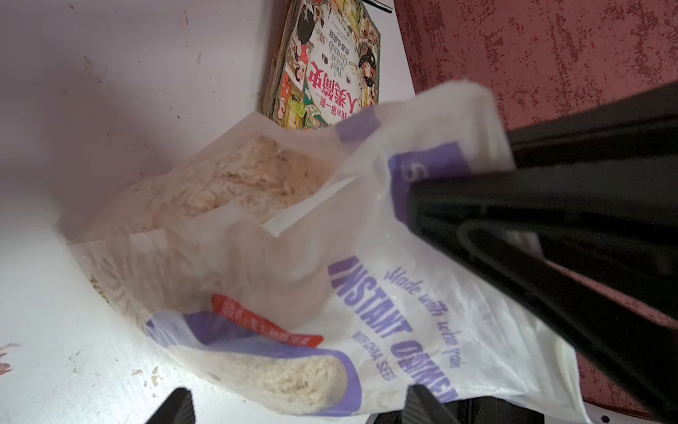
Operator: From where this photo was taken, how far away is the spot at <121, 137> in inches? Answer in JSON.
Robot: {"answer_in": 7.8}
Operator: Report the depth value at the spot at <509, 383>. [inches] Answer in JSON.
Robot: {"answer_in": 5.2}
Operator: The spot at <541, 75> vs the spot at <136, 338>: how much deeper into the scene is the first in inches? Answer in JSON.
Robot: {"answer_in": 13.6}
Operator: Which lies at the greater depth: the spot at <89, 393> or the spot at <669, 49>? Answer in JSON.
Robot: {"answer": "spot at <669, 49>"}
